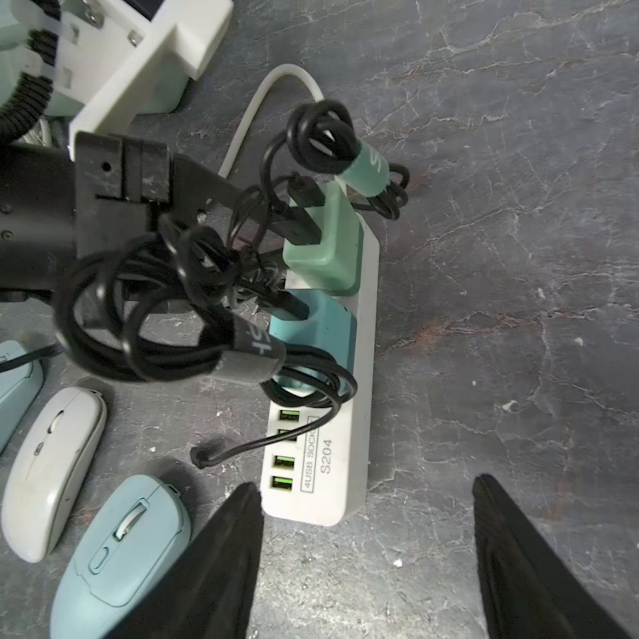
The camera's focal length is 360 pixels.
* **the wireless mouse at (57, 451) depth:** 25.1 cm.
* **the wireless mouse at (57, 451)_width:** 5.1 cm.
